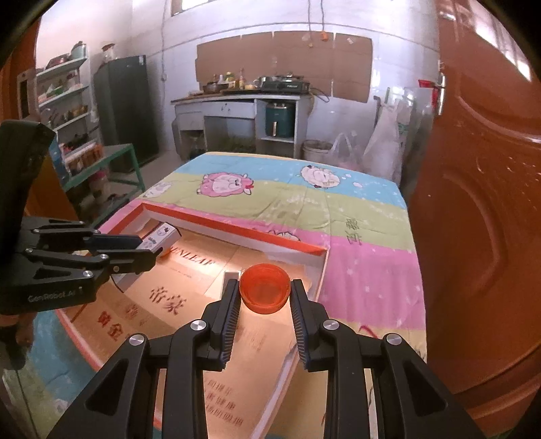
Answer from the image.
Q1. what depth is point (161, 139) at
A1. ~2468 mm

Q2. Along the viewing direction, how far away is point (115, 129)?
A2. ~1704 mm

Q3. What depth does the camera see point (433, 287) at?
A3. ~487 mm

